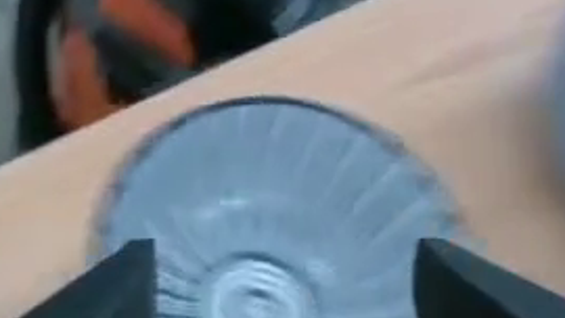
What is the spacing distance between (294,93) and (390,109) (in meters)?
0.046

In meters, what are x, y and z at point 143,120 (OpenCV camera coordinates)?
(-0.059, -0.016, 0.284)

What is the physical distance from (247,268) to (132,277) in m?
0.140

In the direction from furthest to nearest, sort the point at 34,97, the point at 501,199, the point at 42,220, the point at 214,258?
1. the point at 34,97
2. the point at 501,199
3. the point at 42,220
4. the point at 214,258

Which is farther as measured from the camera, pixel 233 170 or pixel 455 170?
pixel 455 170

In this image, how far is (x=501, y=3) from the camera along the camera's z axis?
376 mm

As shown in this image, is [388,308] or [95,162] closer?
[388,308]

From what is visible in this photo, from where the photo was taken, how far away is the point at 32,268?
0.792 feet

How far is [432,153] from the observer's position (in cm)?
31.4

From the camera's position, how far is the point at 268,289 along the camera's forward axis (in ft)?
0.739

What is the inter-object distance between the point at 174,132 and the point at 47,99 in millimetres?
934

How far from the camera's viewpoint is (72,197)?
259 millimetres

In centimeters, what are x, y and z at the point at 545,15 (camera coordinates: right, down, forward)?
(14.2, -7.8, 37.9)

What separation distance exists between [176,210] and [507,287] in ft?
0.484

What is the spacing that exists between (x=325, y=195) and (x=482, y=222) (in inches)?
3.73

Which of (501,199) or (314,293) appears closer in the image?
(314,293)

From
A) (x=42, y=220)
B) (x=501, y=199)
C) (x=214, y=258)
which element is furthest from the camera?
(x=501, y=199)

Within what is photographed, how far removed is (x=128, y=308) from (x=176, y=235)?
5.39 inches

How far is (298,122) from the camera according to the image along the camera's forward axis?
23.9cm

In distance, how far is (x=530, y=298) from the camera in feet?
0.280

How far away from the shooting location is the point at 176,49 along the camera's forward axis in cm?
93.3

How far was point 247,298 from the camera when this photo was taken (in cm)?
22.0

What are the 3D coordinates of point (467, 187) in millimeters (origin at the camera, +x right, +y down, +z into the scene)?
(82, 13, 310)
